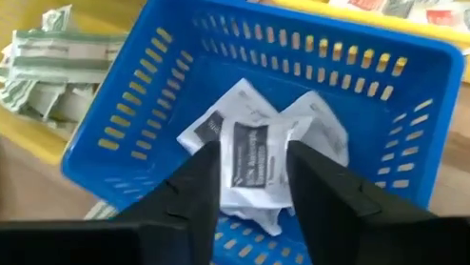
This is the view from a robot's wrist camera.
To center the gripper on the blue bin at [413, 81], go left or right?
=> right
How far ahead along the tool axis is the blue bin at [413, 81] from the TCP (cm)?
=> 3.8
